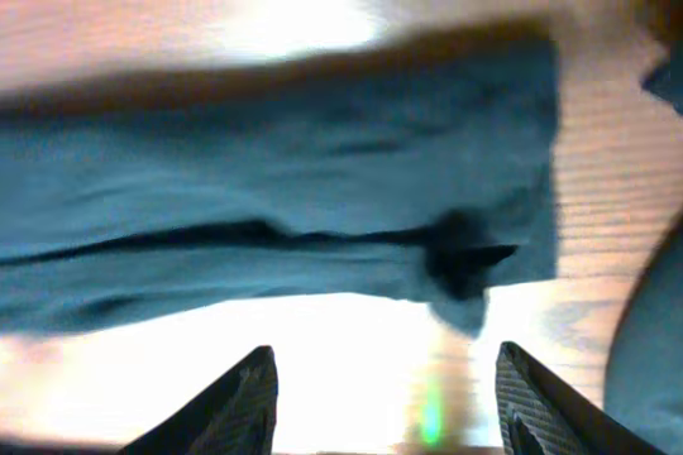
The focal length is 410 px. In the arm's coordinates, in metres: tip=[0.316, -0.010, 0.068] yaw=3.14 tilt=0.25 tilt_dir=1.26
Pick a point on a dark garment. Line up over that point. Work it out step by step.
Dark garment: at (359, 187)
Going straight down, the gripper lands at: (400, 191)
Offset right in the picture ≈ -0.015 m
Offset up in the picture ≈ 0.002 m
Picture right, in the arm's axes = (cos(yaw), sin(yaw)) = (cos(3.14), sin(3.14)) = (-1.000, 0.002)
Picture up, in the arm's axes = (-sin(yaw), cos(yaw)) = (-0.002, -1.000)
Move = offset right × picture right + offset up × picture up = -0.015 × (-1.000, 0.002) + 0.002 × (-0.002, -1.000) = (0.015, -0.002) m
Target = tip + move = (0.316, -0.010) + (0.015, -0.002) = (0.331, -0.012) m
Length of the move = √(0.015² + (-0.002)²) = 0.015 m
Lined up before moving (within 0.02 m)? 0.015 < 0.02, so yes
